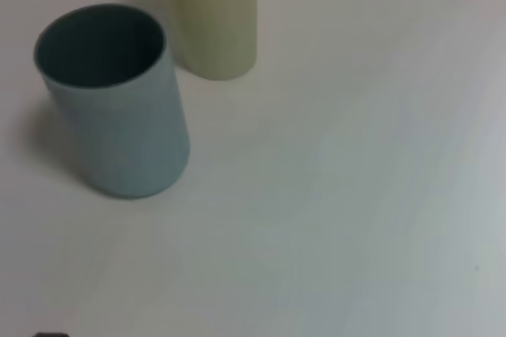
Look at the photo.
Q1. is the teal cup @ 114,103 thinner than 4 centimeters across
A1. No.

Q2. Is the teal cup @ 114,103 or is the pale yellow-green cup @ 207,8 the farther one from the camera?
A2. The pale yellow-green cup.

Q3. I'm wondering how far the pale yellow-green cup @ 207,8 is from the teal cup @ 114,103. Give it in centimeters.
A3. 11.2 centimeters.

